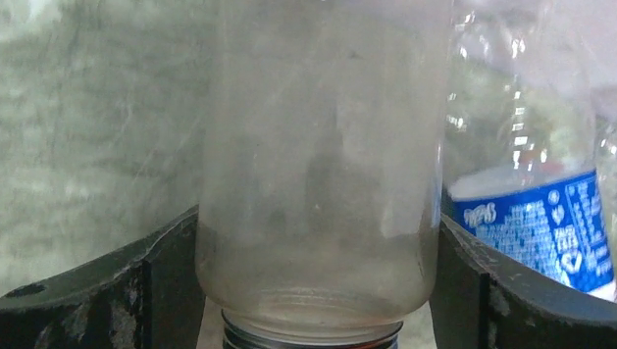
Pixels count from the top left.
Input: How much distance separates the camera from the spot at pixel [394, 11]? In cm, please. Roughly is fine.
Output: around 14 centimetres
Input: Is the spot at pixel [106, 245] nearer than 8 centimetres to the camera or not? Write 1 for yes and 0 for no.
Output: 0
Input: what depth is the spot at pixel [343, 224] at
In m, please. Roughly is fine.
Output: around 0.12 metres
